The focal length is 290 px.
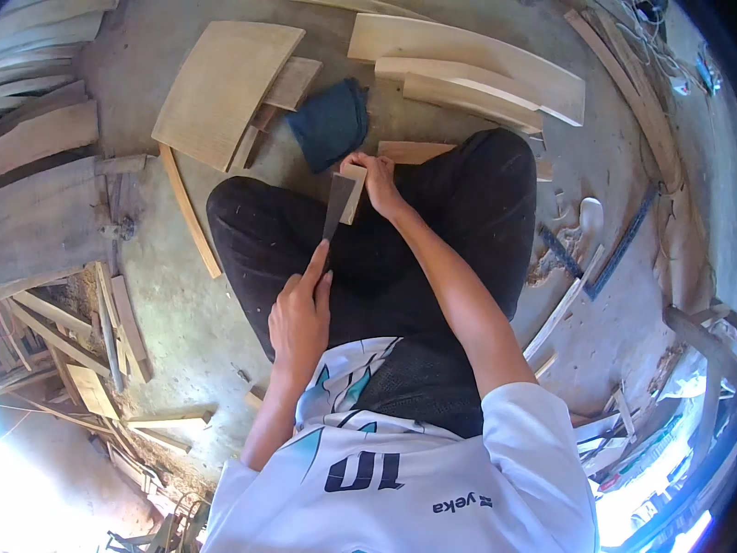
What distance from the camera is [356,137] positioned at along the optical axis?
1.736 feet

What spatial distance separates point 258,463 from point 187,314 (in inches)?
21.52

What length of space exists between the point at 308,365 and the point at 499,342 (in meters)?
0.223

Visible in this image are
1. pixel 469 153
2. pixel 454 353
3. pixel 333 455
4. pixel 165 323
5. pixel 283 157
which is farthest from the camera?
pixel 165 323

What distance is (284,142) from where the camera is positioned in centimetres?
53.8

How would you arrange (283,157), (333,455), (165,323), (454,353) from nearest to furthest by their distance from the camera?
(333,455) < (454,353) < (283,157) < (165,323)

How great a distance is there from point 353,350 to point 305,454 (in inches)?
6.49

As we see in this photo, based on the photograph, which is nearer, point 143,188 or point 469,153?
point 469,153

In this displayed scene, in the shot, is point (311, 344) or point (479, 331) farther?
point (311, 344)

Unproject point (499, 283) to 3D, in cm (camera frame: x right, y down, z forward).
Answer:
(18.9, 0.9, 37.9)

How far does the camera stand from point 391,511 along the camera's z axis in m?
0.185

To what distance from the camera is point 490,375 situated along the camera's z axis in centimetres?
26.5

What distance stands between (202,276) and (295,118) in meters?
0.455

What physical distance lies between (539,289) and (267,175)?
0.686m

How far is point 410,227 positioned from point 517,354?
0.732 ft

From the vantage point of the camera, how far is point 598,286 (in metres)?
0.589

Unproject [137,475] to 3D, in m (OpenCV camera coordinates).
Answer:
(-1.564, 1.404, 1.092)

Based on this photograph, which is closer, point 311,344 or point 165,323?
point 311,344

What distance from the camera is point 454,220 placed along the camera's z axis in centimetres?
39.4

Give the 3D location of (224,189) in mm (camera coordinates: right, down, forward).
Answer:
(-244, -152, 427)

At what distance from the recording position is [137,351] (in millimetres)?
752

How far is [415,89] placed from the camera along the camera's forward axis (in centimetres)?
45.1

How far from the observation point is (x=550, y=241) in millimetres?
574
